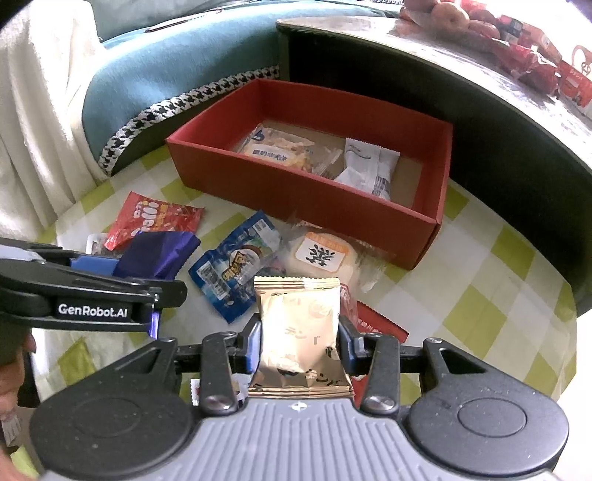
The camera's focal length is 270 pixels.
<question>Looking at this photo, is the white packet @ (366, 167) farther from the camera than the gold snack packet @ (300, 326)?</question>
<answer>Yes</answer>
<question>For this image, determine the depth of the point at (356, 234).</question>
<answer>~23 cm</answer>
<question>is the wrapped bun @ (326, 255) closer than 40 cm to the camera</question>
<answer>Yes</answer>
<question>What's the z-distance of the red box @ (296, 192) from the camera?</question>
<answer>~23 cm</answer>
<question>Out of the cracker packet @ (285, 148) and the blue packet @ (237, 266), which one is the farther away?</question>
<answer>The cracker packet</answer>
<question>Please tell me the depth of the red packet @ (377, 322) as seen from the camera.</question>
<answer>~21 cm</answer>
